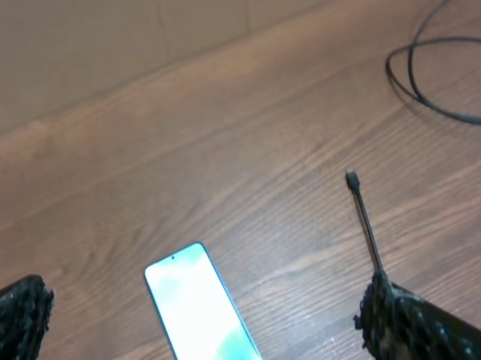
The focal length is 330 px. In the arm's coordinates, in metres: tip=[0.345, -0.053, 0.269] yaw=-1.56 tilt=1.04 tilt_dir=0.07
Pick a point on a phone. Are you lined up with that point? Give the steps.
Phone: at (206, 330)
Where the gripper would land if it went straight down: below the picture
Error right in the picture ≈ -0.031 m
Error up in the picture ≈ 0.031 m
Picture right, in the arm's axes = (cos(yaw), sin(yaw)) = (cos(-1.56), sin(-1.56)) = (0.011, -1.000)
Picture up, in the arm's axes = (-sin(yaw), cos(yaw)) = (1.000, 0.011)
Move = error right * picture right + error up * picture up = -0.031 * (0.011, -1.000) + 0.031 * (1.000, 0.011) = (0.031, 0.031) m
Target = tip + move = (0.345, -0.053) + (0.031, 0.031) = (0.376, -0.022) m
Length of the move = sqrt(0.031^2 + 0.031^2) = 0.044 m
Lined up (within 0.02 m)? 0.044 >= 0.02, so no
